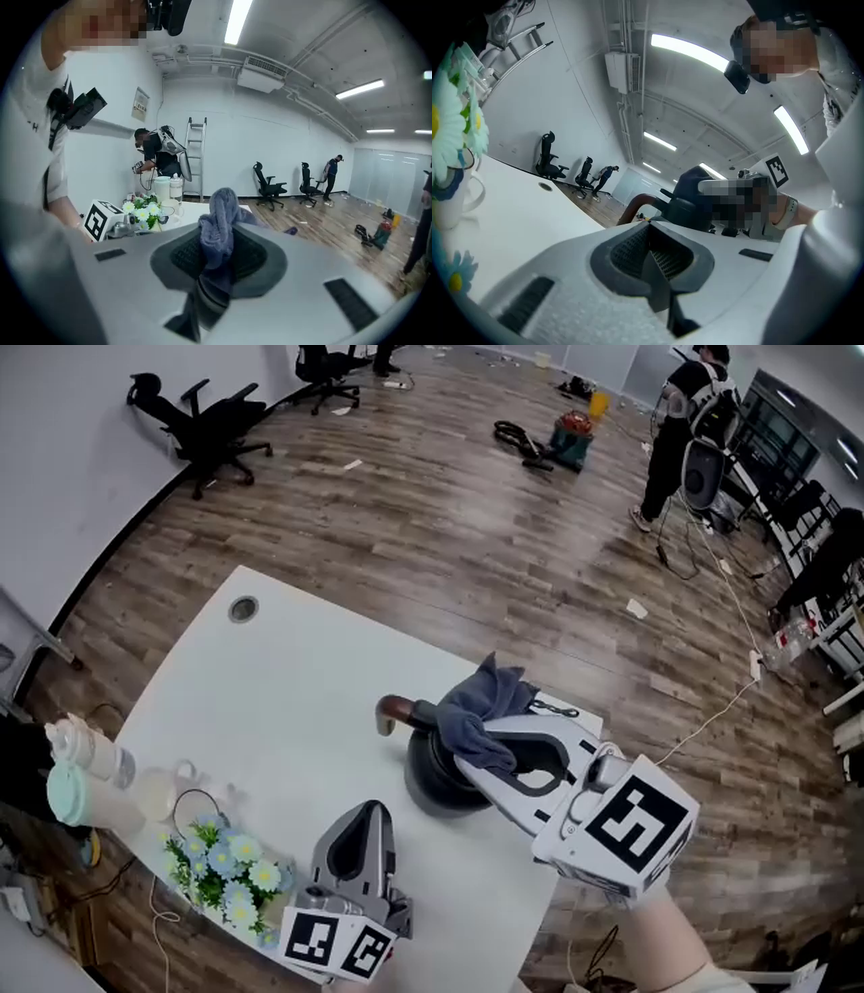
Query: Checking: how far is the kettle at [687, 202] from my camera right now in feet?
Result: 0.6
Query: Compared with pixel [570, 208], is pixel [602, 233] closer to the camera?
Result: yes
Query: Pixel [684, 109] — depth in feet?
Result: 7.8
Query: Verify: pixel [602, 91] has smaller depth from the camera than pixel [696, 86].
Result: no
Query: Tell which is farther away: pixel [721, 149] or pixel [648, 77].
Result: pixel [721, 149]
